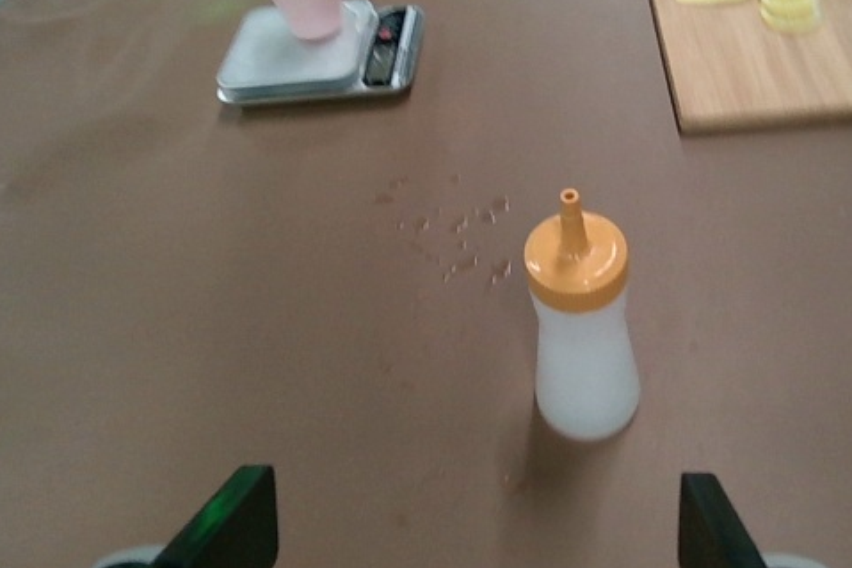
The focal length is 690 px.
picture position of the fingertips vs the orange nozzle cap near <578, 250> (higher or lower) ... lower
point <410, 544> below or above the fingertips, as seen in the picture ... below
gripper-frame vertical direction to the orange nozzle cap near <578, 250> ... up
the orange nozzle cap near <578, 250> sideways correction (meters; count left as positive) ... -0.037
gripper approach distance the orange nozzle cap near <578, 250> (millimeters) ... 185
